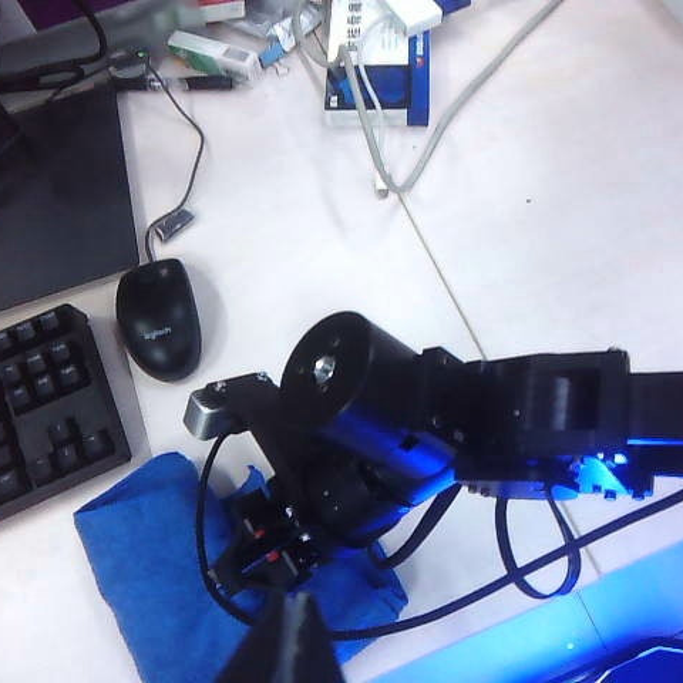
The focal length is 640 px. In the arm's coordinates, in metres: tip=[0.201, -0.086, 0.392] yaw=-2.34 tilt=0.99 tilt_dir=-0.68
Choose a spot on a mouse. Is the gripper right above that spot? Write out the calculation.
Mouse: pixel (155, 302)
Where the gripper would land: (406, 664)
Offset right in the picture ≈ -0.193 m
Offset up in the picture ≈ 0.251 m
Picture right, in the arm's axes = (cos(yaw), sin(yaw)) = (cos(-2.34), sin(-2.34)) = (-0.696, -0.718)
Picture up, in the arm's axes = (-sin(yaw), cos(yaw)) = (0.718, -0.696)
Move = offset right × picture right + offset up × picture up = -0.193 × (-0.696, -0.718) + 0.251 × (0.718, -0.696) = (0.315, -0.036) m
New position = tip + move = (0.201, -0.086) + (0.315, -0.036) = (0.516, -0.122) m
Length of the move = √(0.315² + (-0.036)²) = 0.317 m
Lined up (within 0.02 m)? 0.317 ≥ 0.02, so no
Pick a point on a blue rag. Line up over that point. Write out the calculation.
Blue rag: pixel (137, 534)
Where the gripper would land: (406, 664)
Offset right in the picture ≈ -0.181 m
Offset up in the picture ≈ 0.075 m
Picture right, in the arm's axes = (cos(yaw), sin(yaw)) = (cos(-2.34), sin(-2.34)) = (-0.696, -0.718)
Picture up, in the arm's axes = (-sin(yaw), cos(yaw)) = (0.718, -0.696)
Move = offset right × picture right + offset up × picture up = -0.181 × (-0.696, -0.718) + 0.075 × (0.718, -0.696) = (0.180, 0.078) m
New position = tip + move = (0.201, -0.086) + (0.180, 0.078) = (0.381, -0.008) m
Length of the move = √(0.180² + 0.078²) = 0.196 m
Already lined up (within 0.02 m)? 0.196 ≥ 0.02, so no
